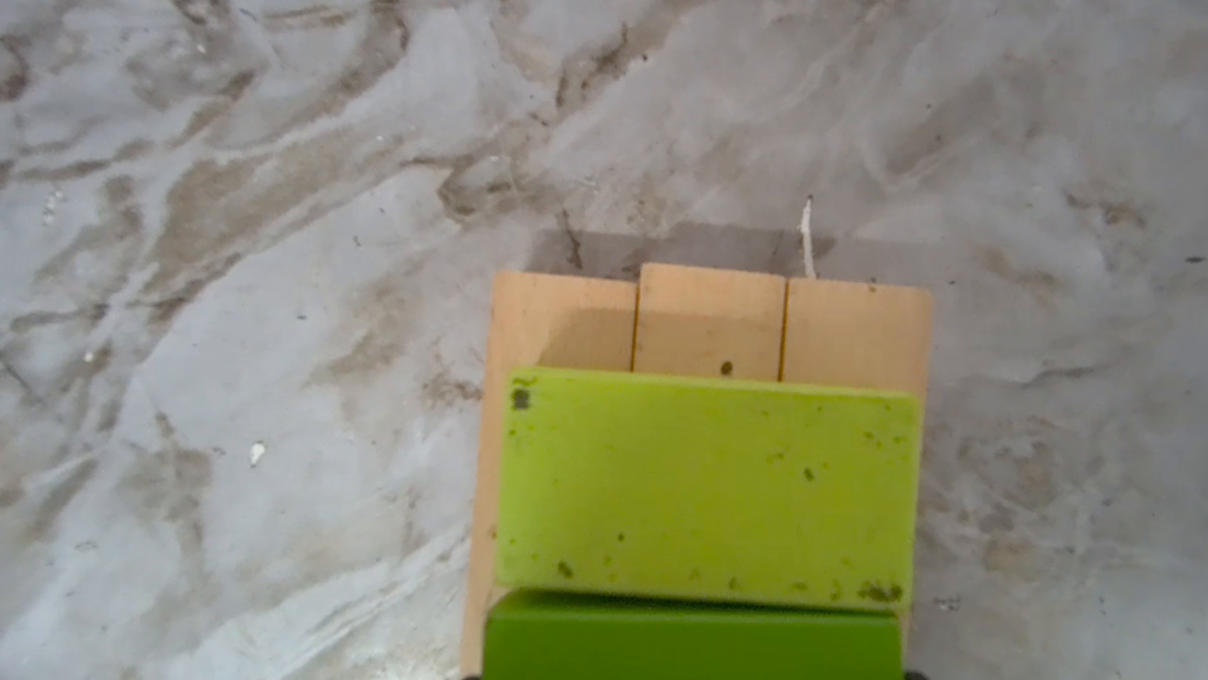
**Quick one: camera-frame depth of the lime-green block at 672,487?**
8.8 centimetres

